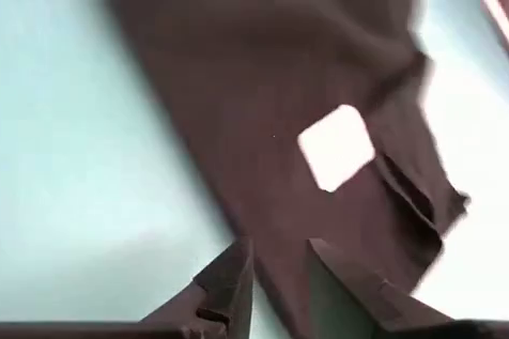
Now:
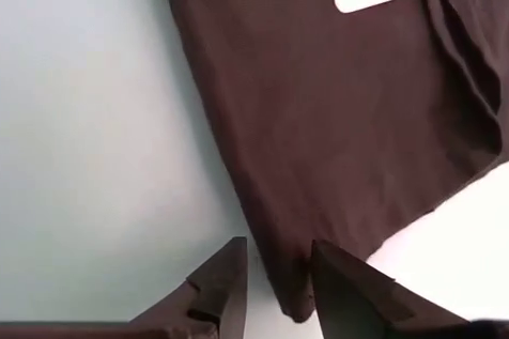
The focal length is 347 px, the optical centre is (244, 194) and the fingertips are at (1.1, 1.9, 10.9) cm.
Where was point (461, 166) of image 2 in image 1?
[418, 262]
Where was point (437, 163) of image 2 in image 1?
[401, 263]
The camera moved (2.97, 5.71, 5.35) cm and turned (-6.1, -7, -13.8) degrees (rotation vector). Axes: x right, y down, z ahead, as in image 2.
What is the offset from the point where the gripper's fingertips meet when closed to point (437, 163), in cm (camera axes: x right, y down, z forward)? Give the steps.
In image 1: (401, 263)
Lens distortion: small
Corrected for the turn = (401, 263) rotated by (6.1, 7, 13.8) degrees = (433, 270)
Shift in y = 270 − 163 = 107 px
Pixels from centre = 270 − 194 = 76 px
Depth = (focal length × move down − pixels from centre × move ahead) / shift = (347 × 5.71 − 76 × 5.35) / 107 = (1981.37 − 406.6) / 107 = 1574.77 / 107 = 14.7 cm
Right of the camera = (x − centre x) × depth / focal length = (437 − 244) × 14.7 / 347 = 8.2 cm
Down from the camera = (y − centre y) × depth / focal length = (163 − 194) × 14.7 / 347 = -1.3 cm
Offset = (right, down, depth) − fingertips = (8.2, -1.3, 14.7) − (1.1, 1.9, 10.9) = (7.1, -3.2, 3.8) cm
Between the fingers? no
